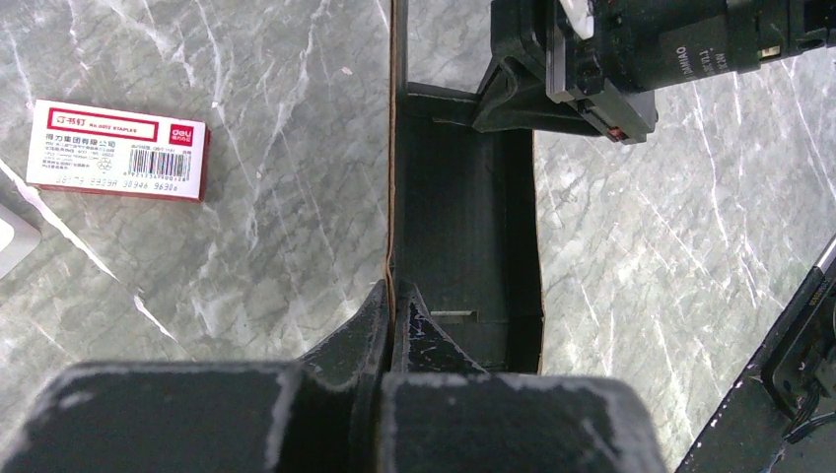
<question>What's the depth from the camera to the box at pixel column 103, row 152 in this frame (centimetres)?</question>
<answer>19.2cm</answer>
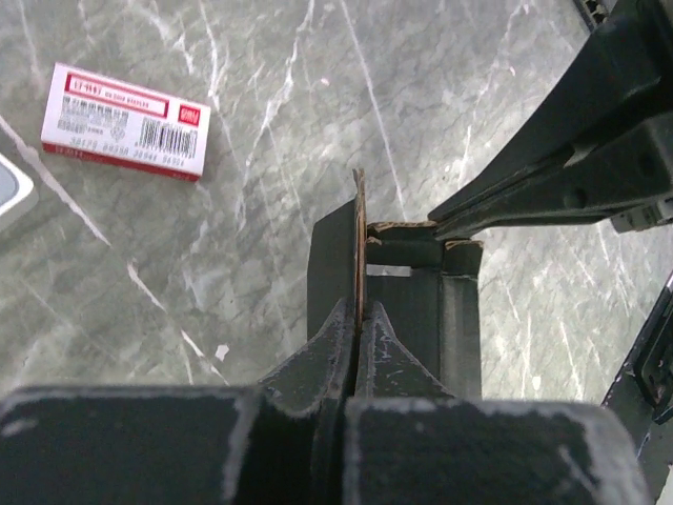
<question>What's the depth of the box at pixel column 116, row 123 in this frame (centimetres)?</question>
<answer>21.3cm</answer>
